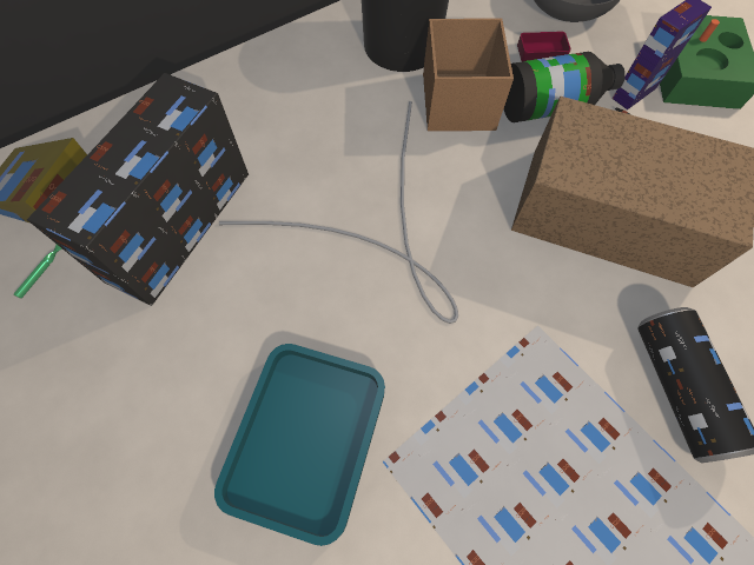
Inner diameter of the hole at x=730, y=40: 0.032 m
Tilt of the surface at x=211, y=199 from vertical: 0°
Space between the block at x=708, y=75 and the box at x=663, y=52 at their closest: 0.007 m
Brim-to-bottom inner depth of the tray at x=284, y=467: 0.016 m
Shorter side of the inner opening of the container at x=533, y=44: 0.037 m
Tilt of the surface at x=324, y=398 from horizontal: 0°
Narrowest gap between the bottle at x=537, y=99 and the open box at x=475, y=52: 0.008 m
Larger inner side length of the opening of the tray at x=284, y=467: 0.142 m
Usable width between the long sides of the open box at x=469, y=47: 0.082 m
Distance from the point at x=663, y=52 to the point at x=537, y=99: 0.147 m
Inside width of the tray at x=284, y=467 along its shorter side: 0.103 m
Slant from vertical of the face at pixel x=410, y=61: 2°
